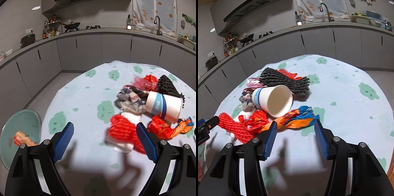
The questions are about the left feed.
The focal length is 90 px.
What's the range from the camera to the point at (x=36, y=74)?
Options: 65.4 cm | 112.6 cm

112.6 cm

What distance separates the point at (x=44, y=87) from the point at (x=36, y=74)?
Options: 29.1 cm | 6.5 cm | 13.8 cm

29.1 cm

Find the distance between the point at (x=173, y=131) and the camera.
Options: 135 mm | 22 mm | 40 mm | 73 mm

135 mm

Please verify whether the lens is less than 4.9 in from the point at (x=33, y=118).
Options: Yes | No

No

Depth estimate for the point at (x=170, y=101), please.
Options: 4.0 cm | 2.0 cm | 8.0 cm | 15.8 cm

15.8 cm

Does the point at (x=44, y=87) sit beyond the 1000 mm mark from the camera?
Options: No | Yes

Yes

